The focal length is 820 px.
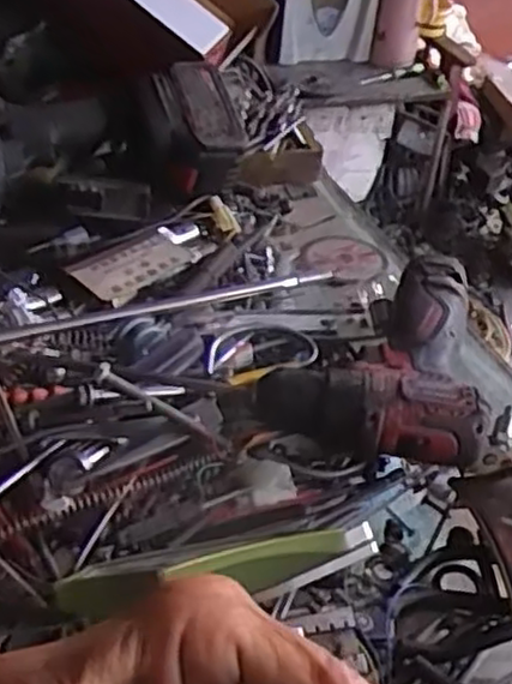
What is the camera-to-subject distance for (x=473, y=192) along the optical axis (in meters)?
2.820

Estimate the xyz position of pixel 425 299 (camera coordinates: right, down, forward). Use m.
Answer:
(0.125, -0.032, 0.601)

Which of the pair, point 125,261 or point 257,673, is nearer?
point 257,673

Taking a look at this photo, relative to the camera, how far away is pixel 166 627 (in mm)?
213

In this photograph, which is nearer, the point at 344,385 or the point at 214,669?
the point at 214,669

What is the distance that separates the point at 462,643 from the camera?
1.463 feet

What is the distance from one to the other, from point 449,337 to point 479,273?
2.131m

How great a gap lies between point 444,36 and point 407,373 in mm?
2374

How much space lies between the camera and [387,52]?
2.563 m

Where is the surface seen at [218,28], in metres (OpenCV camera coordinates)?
(-0.037, -0.314, 0.811)

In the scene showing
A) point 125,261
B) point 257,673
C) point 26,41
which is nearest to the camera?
point 257,673

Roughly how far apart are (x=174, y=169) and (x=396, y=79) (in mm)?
1890

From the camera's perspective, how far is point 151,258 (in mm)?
664

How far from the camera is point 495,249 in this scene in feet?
8.600

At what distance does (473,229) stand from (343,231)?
200.7 cm

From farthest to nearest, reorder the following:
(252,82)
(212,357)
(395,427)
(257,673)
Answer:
(252,82) > (212,357) > (395,427) > (257,673)

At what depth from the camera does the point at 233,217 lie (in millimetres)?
730

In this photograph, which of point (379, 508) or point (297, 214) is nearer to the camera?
point (379, 508)

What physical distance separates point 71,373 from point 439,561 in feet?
0.869

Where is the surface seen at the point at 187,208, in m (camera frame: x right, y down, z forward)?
(-0.061, -0.120, 0.736)

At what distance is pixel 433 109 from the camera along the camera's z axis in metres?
2.466

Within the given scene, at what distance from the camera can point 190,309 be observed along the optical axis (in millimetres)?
611

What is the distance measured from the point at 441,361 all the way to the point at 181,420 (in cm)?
17.9
